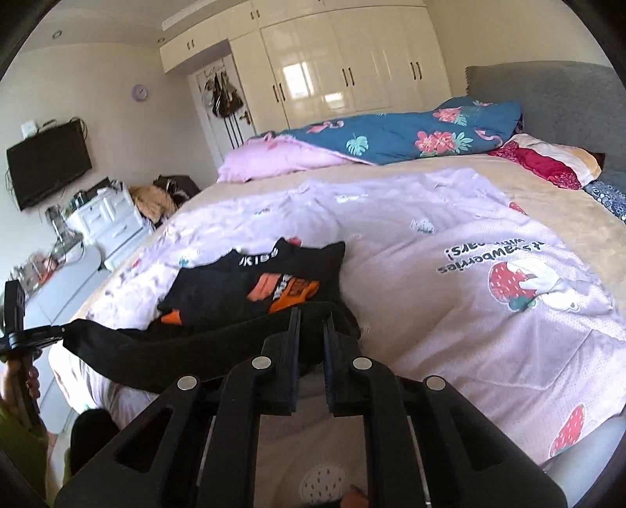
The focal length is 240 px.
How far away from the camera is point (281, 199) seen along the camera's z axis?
829mm

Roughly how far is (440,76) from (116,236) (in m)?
3.554

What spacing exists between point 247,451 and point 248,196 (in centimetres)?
90.0

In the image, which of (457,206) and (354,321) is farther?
(457,206)

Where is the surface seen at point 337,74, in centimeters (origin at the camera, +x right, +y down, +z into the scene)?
(29.5, -201.7, 208.1)

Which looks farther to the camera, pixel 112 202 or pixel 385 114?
pixel 112 202

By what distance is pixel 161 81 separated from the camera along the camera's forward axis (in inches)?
79.42

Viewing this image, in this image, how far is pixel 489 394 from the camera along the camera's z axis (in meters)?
0.161

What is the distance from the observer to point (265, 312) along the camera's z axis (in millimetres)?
353

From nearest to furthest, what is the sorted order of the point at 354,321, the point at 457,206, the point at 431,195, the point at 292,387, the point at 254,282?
the point at 292,387 < the point at 354,321 < the point at 254,282 < the point at 457,206 < the point at 431,195

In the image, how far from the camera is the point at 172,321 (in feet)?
1.267

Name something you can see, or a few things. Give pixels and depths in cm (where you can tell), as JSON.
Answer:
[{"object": "red pillow", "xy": [548, 164]}, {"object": "shirt", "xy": [254, 285], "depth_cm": 42.9}, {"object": "grey headboard", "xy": [548, 106]}]

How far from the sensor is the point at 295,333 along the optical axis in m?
0.096

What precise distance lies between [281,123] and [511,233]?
272.6 cm

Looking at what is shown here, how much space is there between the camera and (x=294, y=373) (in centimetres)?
7.3

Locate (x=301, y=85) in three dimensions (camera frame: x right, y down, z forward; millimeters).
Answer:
(-109, -1924, 2194)

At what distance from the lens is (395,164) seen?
0.968 meters

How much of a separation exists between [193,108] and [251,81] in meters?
1.223
